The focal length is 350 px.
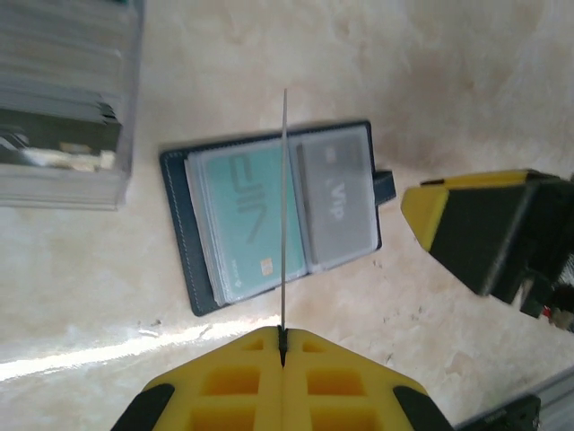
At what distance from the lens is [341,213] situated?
256 millimetres

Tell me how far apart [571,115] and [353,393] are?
526 millimetres

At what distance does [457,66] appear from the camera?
1.041ft

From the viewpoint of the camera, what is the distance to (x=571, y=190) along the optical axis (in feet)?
0.507

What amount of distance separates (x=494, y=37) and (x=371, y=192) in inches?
8.71

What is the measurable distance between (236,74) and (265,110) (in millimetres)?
29

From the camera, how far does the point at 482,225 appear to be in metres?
0.172

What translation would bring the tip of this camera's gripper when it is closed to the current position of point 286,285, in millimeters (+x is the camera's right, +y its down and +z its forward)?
(3, 14, 162)

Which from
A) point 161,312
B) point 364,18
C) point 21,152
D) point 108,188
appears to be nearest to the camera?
point 21,152

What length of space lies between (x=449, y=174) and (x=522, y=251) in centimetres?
17.8

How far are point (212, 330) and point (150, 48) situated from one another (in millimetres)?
173

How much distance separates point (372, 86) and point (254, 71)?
10.0 cm

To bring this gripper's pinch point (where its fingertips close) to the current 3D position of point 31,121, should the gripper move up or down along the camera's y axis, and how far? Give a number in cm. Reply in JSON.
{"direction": "up", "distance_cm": 7.0}

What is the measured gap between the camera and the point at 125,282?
0.201m

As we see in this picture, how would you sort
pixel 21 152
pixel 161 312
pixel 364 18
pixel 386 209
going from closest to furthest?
1. pixel 21 152
2. pixel 161 312
3. pixel 364 18
4. pixel 386 209

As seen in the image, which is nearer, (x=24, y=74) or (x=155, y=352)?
(x=24, y=74)

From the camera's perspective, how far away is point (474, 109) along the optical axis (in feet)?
1.107

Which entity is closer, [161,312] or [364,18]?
[161,312]

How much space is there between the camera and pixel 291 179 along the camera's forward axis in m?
0.233

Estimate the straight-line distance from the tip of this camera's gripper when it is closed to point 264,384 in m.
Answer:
0.029

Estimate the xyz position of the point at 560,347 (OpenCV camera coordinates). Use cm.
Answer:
(39.8, 18.3, 49.8)

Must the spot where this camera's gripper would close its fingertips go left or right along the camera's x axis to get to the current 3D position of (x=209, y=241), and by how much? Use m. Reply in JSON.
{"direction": "left", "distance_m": 0.043}

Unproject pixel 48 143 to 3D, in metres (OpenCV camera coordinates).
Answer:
(-0.098, -0.032, 0.147)

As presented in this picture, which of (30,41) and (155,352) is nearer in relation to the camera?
(30,41)

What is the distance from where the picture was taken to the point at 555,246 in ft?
0.527

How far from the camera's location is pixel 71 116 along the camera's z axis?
0.131 meters

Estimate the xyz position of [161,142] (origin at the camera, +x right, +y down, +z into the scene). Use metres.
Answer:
(-0.068, -0.043, 0.201)
